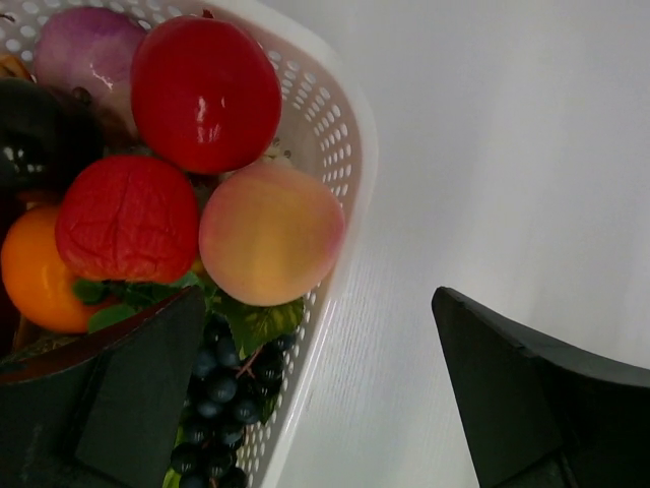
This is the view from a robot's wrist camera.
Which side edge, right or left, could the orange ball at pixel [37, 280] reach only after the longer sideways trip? right
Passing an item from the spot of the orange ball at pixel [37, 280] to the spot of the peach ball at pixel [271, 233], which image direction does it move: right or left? right
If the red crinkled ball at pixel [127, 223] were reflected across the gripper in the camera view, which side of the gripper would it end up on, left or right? right
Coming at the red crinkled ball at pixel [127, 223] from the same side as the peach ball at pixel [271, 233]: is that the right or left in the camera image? right
